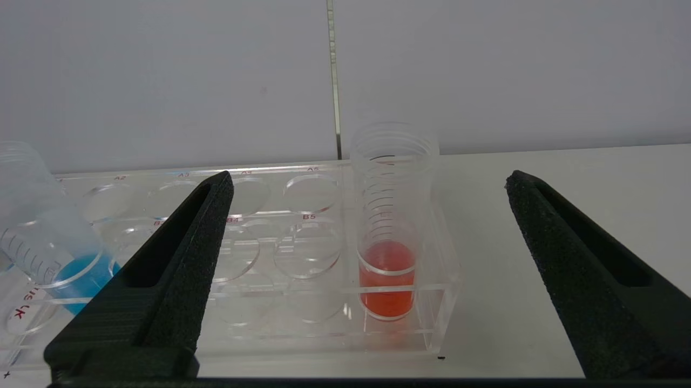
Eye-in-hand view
Q: Distance of the spot at x=495, y=305 from the lens? Give it in mm.
A: About 235 millimeters.
Q: Distance of the spot at x=686, y=182 from the lens? Give it in mm.
A: 288 millimeters, roughly.
Q: dist the spot at x=495, y=305 to the spot at x=595, y=196? Give it in mm.
A: approx 138 millimeters
